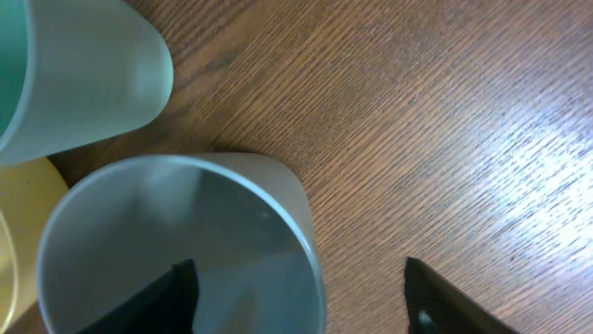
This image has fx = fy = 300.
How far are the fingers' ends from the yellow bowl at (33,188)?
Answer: 13 cm
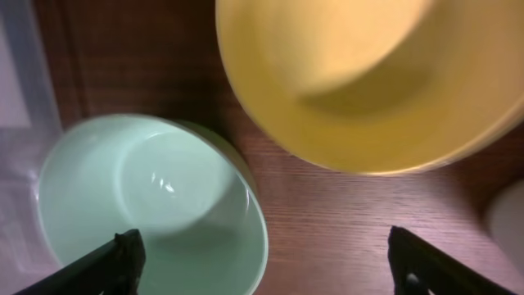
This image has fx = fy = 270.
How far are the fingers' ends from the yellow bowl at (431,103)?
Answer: 11 cm
